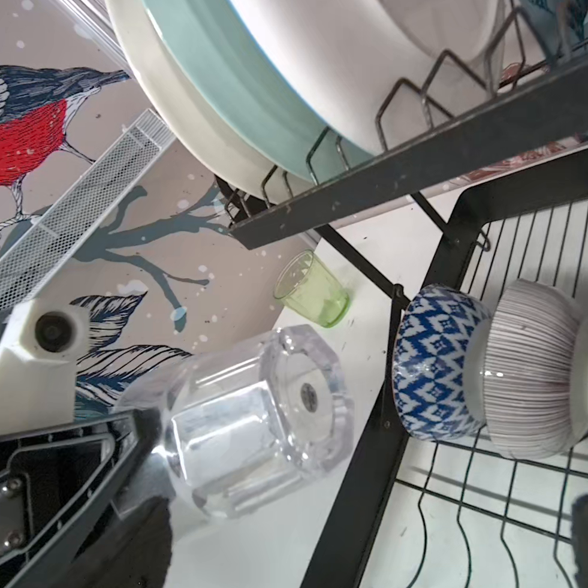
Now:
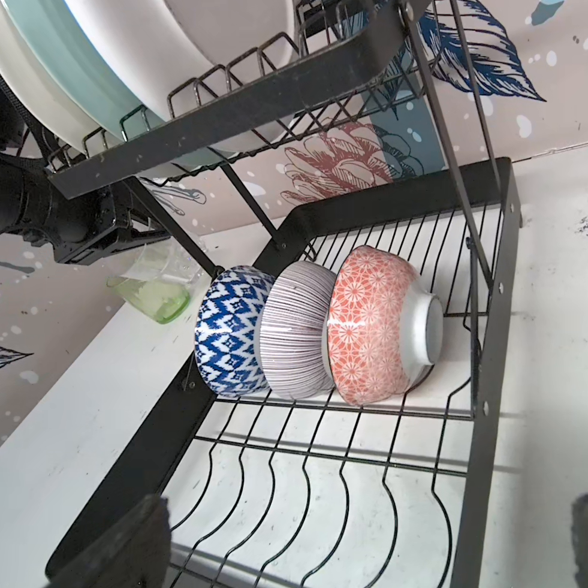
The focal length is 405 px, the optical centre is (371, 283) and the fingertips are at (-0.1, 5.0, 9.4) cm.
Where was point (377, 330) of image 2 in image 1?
out of view
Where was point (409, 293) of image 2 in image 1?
out of view
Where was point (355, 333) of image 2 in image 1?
out of view
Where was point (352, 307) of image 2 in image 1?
out of view
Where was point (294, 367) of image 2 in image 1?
[532, 433]
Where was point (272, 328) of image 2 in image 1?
[496, 382]
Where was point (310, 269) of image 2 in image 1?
[538, 296]
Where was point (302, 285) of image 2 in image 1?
[532, 322]
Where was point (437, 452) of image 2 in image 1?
out of view
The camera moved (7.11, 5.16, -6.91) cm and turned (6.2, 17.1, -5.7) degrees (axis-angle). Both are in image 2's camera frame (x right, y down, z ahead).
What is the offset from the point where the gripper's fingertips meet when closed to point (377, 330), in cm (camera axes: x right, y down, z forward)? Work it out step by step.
Match in image 1: out of view, so can't triangulate
Depth by eye ~ 26.5 cm
Right of the camera ~ 0.4 cm
Down from the camera ~ 2.9 cm
From the fingertips = (right, down, depth) - fingertips = (0.4, 2.9, 26.5) - (-0.1, 5.0, 9.4) = (0.5, -2.1, 17.1) cm
Between the fingers? no
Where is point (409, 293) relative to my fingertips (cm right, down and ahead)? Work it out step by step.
Match in image 1: out of view, so can't triangulate
Depth by eye ~ 28.0 cm
Right of the camera = (x - centre x) * depth / focal length = (409 - 371) * 28.0 / 405 = 2.6 cm
Down from the camera = (y - centre y) * depth / focal length = (293 - 283) * 28.0 / 405 = 0.7 cm
From the fingertips = (right, down, depth) - fingertips = (2.6, 0.7, 28.0) - (-0.1, 5.0, 9.4) = (2.7, -4.3, 18.6) cm
Between the fingers? no
